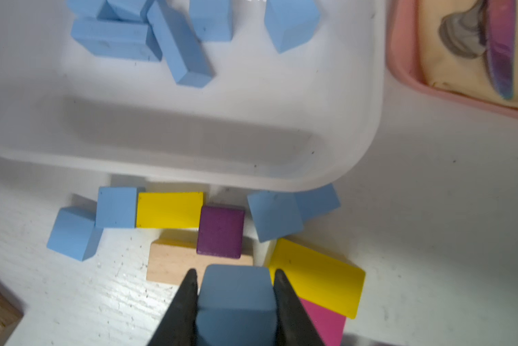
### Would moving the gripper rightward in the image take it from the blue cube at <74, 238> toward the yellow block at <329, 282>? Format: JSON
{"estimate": "yes"}

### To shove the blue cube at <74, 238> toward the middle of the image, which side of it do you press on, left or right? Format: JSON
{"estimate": "left"}

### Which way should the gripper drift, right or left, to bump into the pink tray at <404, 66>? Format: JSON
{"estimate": "right"}

